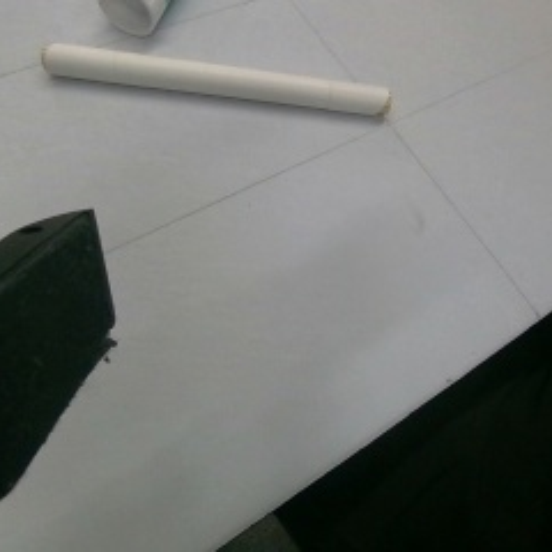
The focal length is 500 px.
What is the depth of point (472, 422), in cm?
23.3
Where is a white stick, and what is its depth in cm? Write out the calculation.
Pixel: (215, 79)
Endpoints: (42, 58), (390, 103)
Apparent size = √((390 - 42)² + (103 - 58)²) = 351 px
Physical size ≈ 14.6 cm
Distance = focal length · physical size / apparent size = 500 · 14.6 / 351 = 20.8 cm
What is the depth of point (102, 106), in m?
0.205
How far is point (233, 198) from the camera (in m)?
0.199
